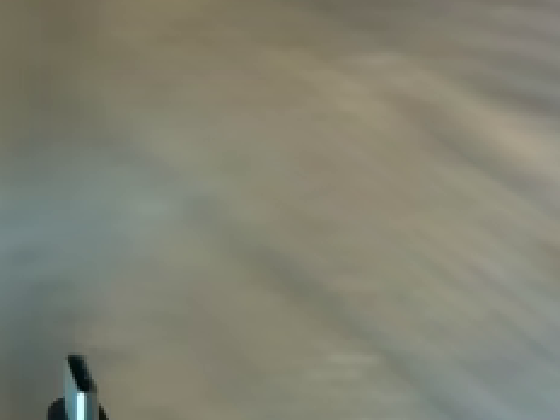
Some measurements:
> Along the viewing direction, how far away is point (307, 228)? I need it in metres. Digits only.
0.252
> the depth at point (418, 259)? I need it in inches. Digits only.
8.8
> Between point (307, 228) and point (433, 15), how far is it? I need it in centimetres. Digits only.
7.2
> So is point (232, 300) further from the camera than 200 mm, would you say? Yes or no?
yes
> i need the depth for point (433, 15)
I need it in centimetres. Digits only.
21.6
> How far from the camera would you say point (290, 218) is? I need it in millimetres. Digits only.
256
